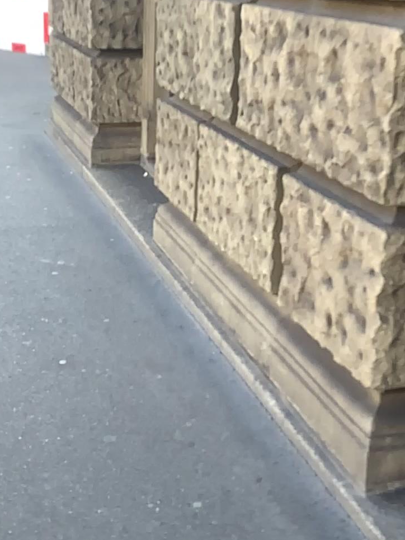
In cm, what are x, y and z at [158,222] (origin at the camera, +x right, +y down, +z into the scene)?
(-22, -24, 442)

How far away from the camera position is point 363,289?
7.93ft

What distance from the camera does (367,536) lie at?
92.6 inches

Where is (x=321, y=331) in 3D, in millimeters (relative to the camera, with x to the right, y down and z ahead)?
(354, 180, 2677)

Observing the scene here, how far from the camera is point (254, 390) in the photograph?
3.10 m

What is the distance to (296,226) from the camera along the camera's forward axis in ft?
9.09

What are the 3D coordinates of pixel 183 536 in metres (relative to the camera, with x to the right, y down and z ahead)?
(-0.05, 0.68, 2.38)

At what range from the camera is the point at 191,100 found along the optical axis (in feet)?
12.3

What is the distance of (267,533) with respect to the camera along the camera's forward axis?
2.40 meters

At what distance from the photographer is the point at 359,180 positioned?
2.36 metres

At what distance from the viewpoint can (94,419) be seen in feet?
9.65

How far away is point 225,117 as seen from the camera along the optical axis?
3.34 m
